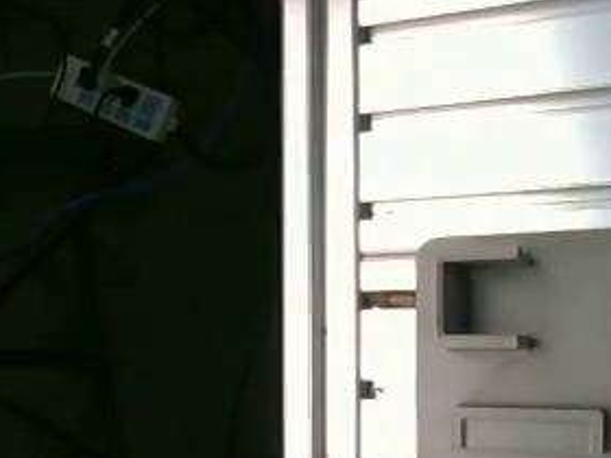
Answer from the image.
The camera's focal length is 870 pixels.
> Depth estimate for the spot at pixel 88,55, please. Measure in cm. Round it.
Roughly 134 cm.
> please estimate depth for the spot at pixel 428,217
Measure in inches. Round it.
Roughly 14 in.
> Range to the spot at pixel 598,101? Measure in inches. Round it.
Roughly 14 in.
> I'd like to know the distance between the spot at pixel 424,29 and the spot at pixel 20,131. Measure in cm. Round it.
Roughly 111 cm.
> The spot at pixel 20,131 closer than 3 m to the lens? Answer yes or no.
Yes.
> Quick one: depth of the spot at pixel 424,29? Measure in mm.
Roughly 370 mm.
